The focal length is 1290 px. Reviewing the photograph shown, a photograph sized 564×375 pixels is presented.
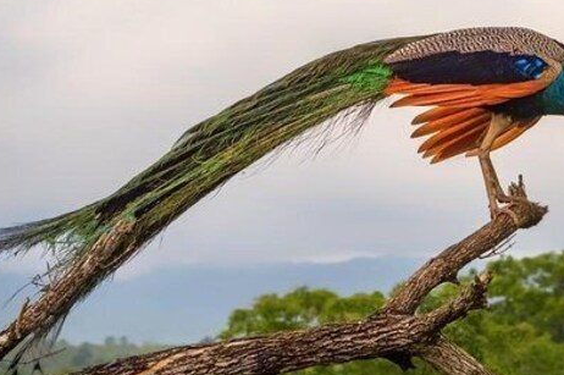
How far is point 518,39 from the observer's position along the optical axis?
10586mm

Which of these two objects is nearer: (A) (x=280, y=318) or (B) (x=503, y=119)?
(B) (x=503, y=119)

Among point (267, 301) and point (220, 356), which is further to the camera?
point (267, 301)

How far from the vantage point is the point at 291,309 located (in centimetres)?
2962

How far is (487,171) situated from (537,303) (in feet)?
87.1

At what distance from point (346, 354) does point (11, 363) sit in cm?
265

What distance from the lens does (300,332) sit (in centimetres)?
1046

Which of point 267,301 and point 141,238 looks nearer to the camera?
point 141,238

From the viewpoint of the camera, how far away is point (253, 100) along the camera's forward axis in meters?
10.6

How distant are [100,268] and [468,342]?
1584cm

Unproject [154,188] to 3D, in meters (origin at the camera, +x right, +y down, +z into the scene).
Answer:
(-1.01, 0.01, 10.30)

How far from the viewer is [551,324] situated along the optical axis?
36.0 m

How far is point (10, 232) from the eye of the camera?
10.6 metres

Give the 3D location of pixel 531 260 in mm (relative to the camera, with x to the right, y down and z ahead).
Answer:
(7568, 2231, 38787)

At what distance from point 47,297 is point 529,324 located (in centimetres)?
2473

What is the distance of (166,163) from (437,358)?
2702 millimetres

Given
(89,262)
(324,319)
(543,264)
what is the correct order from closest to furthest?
(89,262)
(324,319)
(543,264)

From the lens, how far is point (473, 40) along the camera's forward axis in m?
10.6

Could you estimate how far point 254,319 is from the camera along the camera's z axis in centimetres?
3014

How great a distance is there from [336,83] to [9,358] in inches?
136

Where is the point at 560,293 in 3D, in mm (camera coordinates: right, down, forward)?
(8410, 3213, 38556)

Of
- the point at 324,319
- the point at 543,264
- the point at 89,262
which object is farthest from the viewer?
the point at 543,264

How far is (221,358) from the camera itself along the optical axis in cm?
1039
